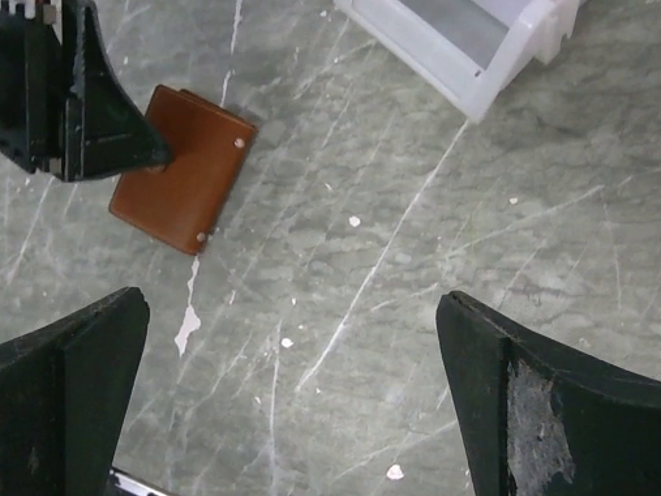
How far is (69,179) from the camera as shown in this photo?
0.287 m

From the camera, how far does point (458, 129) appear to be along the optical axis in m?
0.316

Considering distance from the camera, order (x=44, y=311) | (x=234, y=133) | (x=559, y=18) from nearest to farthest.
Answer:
1. (x=559, y=18)
2. (x=234, y=133)
3. (x=44, y=311)

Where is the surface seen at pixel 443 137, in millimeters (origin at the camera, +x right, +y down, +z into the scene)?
(70, -68, 319)

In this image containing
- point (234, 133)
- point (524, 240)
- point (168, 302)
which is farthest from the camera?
point (168, 302)

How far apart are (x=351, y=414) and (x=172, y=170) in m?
0.209

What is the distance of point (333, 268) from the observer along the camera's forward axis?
34.2cm

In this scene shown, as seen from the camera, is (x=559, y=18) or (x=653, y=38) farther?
(x=653, y=38)

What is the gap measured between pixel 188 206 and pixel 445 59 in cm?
19.8

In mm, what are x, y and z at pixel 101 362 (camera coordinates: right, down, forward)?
(-52, 26, 115)

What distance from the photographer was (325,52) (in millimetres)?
348

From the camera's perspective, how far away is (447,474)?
31.3cm

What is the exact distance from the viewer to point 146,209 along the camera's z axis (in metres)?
0.369

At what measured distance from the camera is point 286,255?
1.162 ft

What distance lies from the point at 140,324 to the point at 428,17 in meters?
0.270

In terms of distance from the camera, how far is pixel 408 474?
0.321 m

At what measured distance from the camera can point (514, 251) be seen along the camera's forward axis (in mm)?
303

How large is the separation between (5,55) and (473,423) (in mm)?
283

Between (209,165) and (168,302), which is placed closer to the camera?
(209,165)

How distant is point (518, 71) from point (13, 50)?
27.6 cm

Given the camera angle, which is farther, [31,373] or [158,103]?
[158,103]

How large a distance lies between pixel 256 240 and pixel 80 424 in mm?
261

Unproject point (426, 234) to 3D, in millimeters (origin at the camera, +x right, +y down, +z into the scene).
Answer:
(60, -9, 321)
